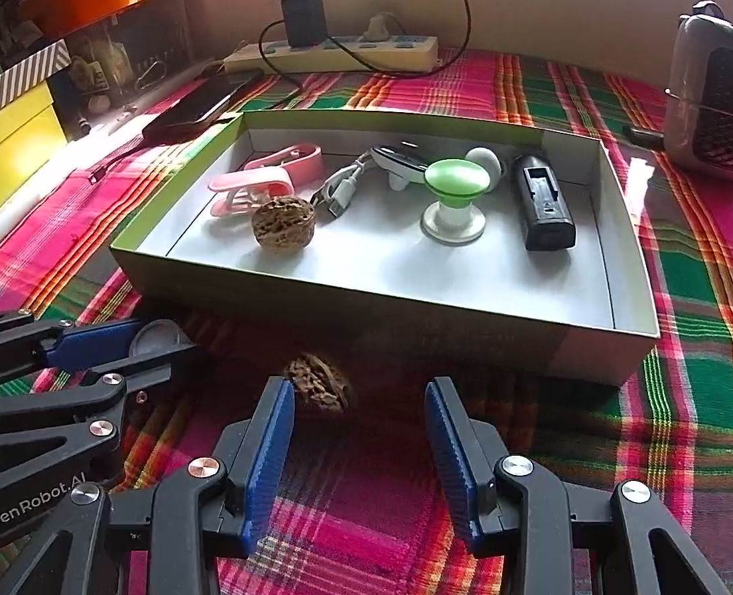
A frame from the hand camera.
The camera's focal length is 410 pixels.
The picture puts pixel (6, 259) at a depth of 9.4 inches.
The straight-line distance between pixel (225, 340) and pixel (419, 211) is 4.9 inches.
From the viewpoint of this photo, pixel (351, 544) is 4.6 inches away.
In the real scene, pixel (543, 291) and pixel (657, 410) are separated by 3.1 inches, point to point.
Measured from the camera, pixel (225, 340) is 6.9 inches away.
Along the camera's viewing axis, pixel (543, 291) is 7.1 inches out.
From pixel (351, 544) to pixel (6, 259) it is 13.3 inches.
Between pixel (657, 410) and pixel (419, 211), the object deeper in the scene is pixel (419, 211).
